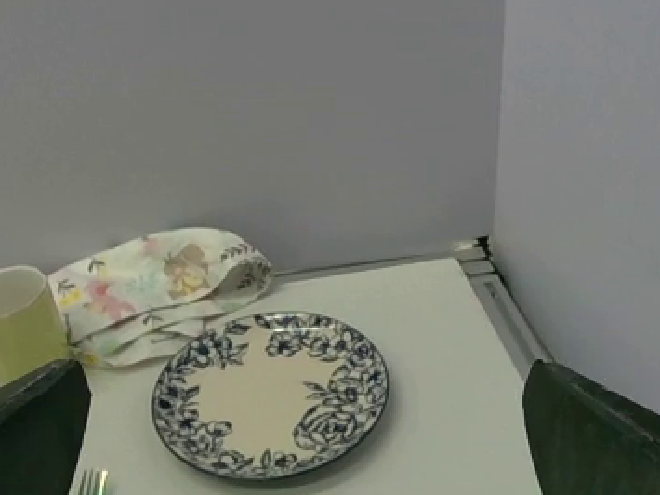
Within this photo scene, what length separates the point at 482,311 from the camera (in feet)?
2.527

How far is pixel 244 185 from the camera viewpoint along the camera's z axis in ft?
2.662

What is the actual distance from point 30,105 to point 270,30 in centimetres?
25.0

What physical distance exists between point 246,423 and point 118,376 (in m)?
0.157

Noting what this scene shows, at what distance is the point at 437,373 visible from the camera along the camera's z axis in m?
0.694

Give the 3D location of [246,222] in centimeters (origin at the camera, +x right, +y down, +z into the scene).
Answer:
(-9.6, -2.8, 83.8)

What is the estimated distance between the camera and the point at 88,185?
77.9 centimetres

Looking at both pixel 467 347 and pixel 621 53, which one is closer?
pixel 621 53

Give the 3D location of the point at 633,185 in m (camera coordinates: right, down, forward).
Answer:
(0.226, -0.046, 0.557)

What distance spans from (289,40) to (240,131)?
109 mm

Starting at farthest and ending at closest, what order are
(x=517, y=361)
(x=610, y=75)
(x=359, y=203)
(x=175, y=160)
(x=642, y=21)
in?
(x=359, y=203)
(x=175, y=160)
(x=517, y=361)
(x=610, y=75)
(x=642, y=21)

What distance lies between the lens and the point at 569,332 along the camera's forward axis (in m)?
0.712

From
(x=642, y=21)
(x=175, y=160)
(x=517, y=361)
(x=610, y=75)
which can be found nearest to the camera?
(x=642, y=21)

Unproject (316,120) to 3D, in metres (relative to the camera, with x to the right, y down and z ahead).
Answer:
(-0.014, -0.134, 0.783)

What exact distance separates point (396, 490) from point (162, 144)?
1.387ft

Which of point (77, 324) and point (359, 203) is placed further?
point (359, 203)

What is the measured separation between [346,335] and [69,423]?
0.595m

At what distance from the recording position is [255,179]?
0.811m

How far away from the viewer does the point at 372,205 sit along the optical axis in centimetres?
85.6

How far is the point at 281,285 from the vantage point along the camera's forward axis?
2.767 feet

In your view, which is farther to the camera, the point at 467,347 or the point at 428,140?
the point at 428,140

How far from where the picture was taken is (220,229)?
83.5 cm

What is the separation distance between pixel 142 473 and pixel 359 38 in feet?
1.521
